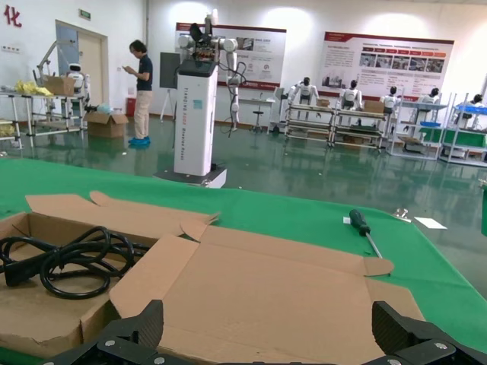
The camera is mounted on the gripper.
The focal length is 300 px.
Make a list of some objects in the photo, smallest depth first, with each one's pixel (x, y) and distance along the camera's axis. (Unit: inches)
- brown cardboard box: [34, 322], 12.9 in
- open cardboard box: [227, 295], 13.2 in
- black power cable: [89, 251], 15.0 in
- screwdriver: [358, 220], 26.1 in
- white humanoid robot: [202, 54], 98.6 in
- white paper sheet: [430, 223], 112.2 in
- brown cardboard box: [56, 85], 180.3 in
- brown cardboard box: [99, 124], 202.7 in
- white humanoid robot: [82, 84], 207.1 in
- white humanoid robot: [476, 102], 211.8 in
- green exit sign: [83, 14], 223.1 in
- white humanoid robot: [418, 115], 227.4 in
- white humanoid robot: [390, 101], 235.4 in
- brown cardboard box: [374, 106], 244.7 in
- white humanoid robot: [351, 98], 253.6 in
- white humanoid robot: [306, 90], 254.4 in
- brown cardboard box: [320, 102], 255.4 in

